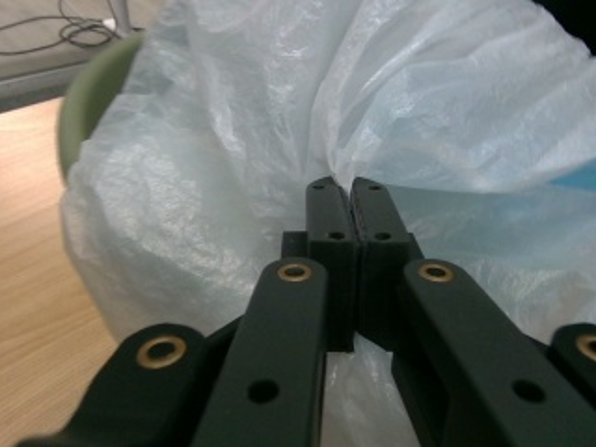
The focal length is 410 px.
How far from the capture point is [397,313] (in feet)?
0.269

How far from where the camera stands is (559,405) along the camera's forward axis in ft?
0.151

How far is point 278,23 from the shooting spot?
0.147 metres

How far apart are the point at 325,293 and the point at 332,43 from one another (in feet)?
0.347

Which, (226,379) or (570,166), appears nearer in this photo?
(226,379)

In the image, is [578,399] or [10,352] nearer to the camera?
[578,399]

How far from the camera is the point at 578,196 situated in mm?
136

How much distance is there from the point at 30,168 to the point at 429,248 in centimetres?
41.5

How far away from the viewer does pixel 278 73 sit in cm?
13.9

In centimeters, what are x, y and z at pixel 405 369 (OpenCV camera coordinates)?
(2.0, 2.7, 7.4)

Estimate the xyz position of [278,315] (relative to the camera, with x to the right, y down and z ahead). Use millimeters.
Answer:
(-3, 15, 66)

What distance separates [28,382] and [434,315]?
0.298m

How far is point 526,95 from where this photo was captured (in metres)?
0.138

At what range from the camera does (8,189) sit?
0.382m

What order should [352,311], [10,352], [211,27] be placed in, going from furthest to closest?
1. [10,352]
2. [211,27]
3. [352,311]

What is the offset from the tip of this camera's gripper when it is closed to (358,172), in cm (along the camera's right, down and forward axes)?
(0.8, -1.1, 1.5)

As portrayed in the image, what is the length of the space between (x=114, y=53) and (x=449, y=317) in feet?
0.617

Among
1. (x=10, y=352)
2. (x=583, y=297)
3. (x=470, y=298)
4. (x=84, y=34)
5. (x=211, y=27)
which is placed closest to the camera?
(x=470, y=298)

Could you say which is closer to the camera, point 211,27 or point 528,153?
point 528,153

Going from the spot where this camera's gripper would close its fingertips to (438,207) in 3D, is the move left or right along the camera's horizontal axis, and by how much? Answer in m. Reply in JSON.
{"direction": "right", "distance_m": 0.034}

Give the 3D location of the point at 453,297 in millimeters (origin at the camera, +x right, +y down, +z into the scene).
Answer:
(27, 13, 68)

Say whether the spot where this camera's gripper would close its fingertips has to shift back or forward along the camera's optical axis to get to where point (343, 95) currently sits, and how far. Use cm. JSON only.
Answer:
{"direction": "forward", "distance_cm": 2.4}

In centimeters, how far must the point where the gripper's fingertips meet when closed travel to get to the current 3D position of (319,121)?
3.7

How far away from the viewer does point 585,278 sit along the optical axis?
12.4cm

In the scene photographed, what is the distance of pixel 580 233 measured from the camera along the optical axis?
0.131 metres

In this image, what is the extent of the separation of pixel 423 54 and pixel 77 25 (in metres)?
2.281

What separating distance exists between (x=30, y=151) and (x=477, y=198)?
0.445m
